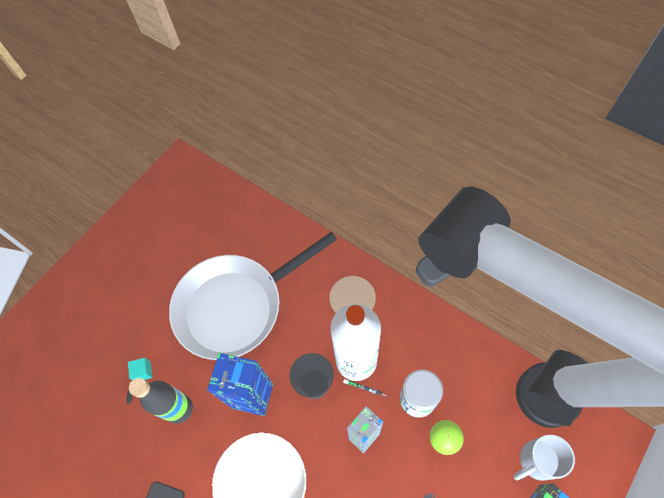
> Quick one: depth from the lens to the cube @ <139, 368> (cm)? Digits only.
113.4
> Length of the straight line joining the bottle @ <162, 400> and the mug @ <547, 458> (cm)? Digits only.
74.0
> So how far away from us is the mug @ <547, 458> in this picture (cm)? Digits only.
105.4
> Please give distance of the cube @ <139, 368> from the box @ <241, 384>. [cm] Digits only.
31.3
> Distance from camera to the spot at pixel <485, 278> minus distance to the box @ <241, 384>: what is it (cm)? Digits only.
102.1
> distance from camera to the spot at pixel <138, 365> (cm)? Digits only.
113.7
